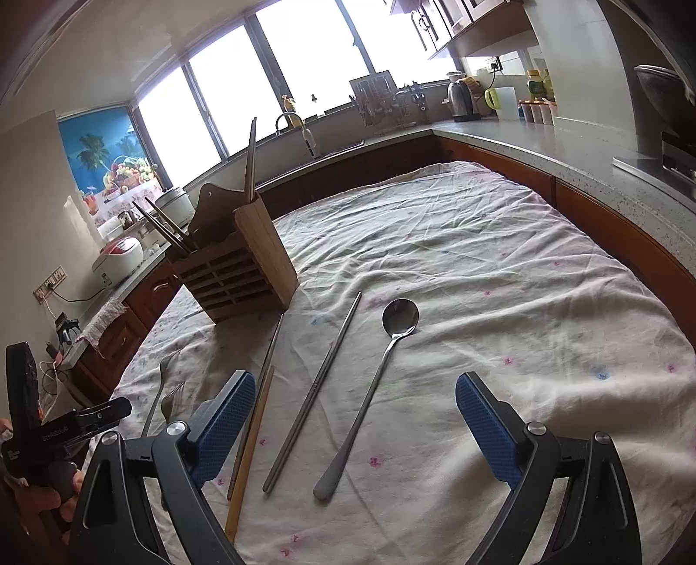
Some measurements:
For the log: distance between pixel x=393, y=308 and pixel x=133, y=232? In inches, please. approximately 74.1 inches
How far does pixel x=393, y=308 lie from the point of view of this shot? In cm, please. approximately 25.1 centimeters
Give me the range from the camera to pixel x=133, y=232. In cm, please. approximately 129.3 centimeters
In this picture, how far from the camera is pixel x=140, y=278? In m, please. approximately 0.953 meters
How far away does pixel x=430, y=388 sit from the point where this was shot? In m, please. approximately 0.180 meters
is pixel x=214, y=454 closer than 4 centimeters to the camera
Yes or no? no
